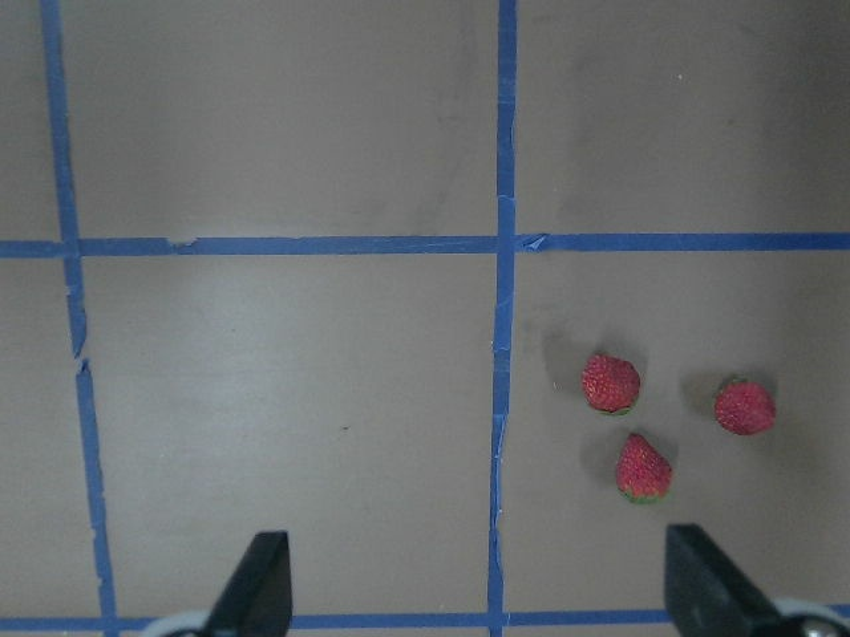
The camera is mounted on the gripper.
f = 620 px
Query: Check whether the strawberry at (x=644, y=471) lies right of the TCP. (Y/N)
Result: Y
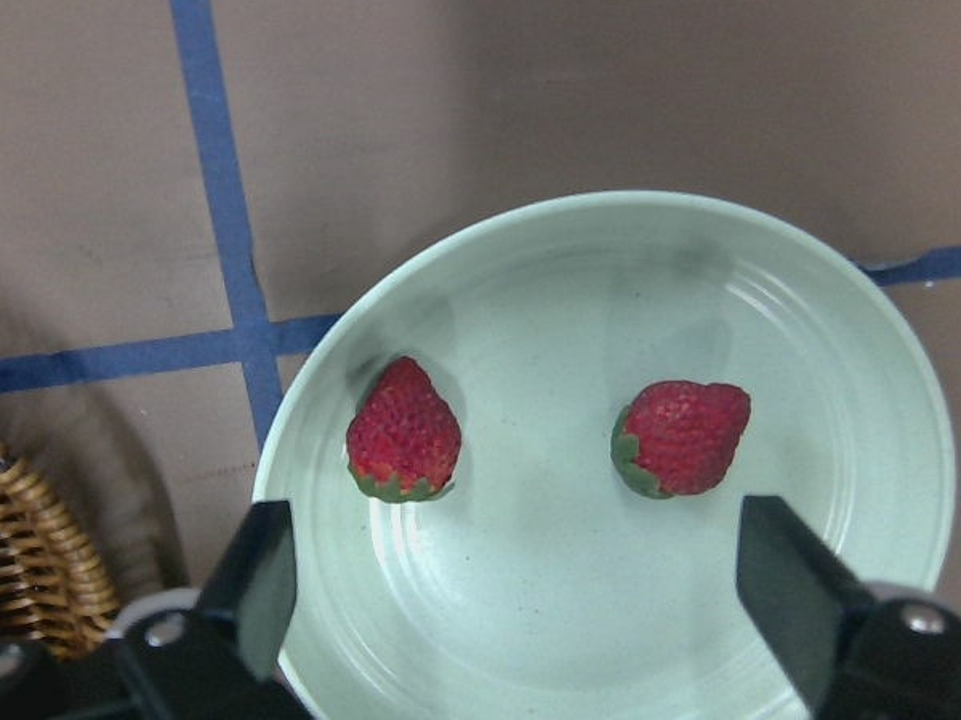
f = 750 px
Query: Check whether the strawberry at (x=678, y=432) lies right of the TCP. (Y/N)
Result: Y
